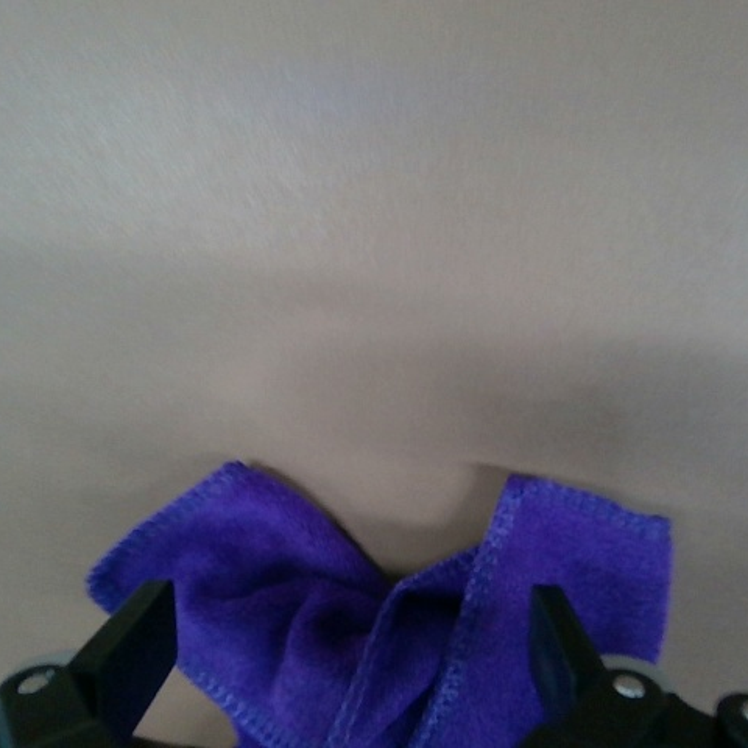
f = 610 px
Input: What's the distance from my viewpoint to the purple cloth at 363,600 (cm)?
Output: approx. 16.9 centimeters
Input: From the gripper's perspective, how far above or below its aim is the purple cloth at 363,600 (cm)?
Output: 0.4 centimeters down
